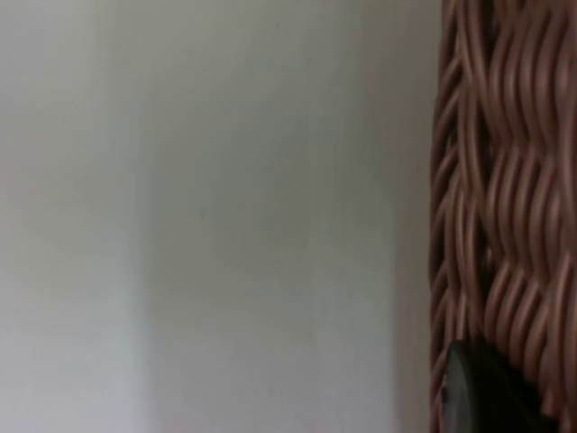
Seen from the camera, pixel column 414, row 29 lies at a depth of 0.19 m.
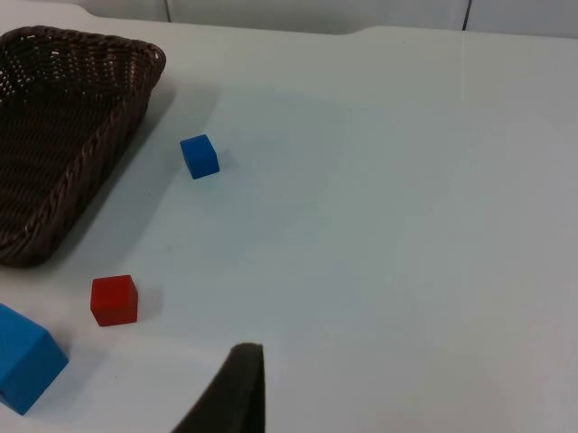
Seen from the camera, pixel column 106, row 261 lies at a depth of 0.49 m.
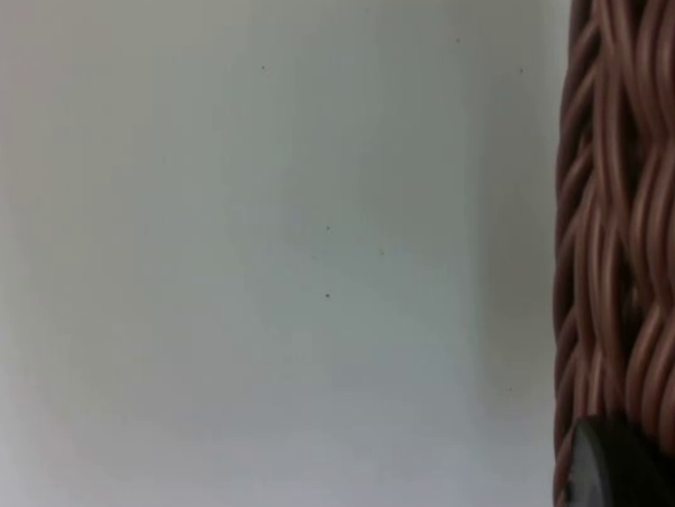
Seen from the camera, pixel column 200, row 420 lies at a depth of 0.28 m.
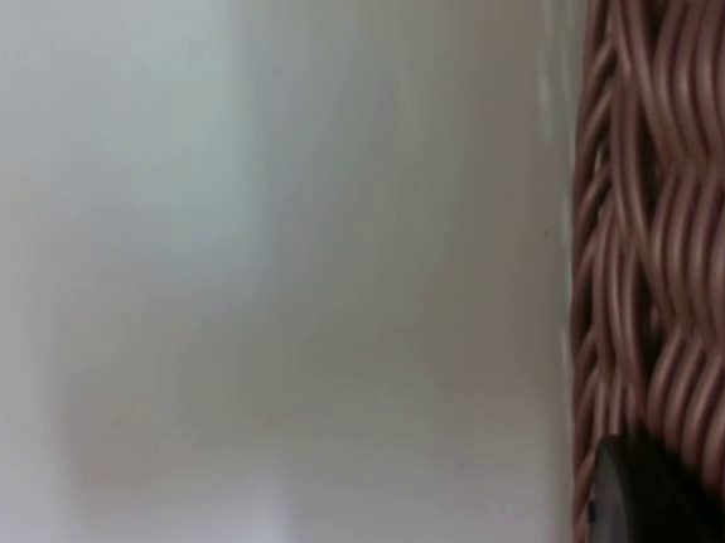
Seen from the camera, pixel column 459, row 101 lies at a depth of 0.14 m.
